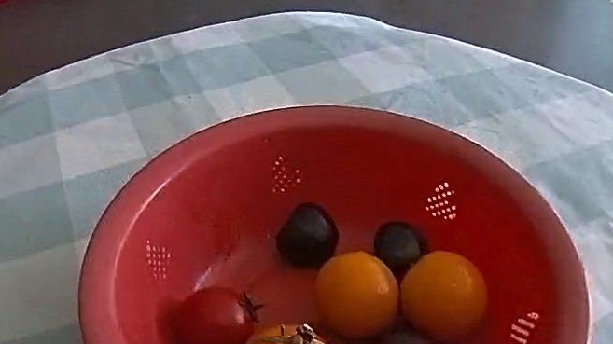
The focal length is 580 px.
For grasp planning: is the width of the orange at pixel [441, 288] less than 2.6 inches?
yes
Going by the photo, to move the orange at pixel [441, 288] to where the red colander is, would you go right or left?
left
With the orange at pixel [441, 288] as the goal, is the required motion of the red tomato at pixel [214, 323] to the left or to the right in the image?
right
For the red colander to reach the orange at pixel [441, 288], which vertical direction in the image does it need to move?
down
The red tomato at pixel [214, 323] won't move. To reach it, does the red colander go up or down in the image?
down
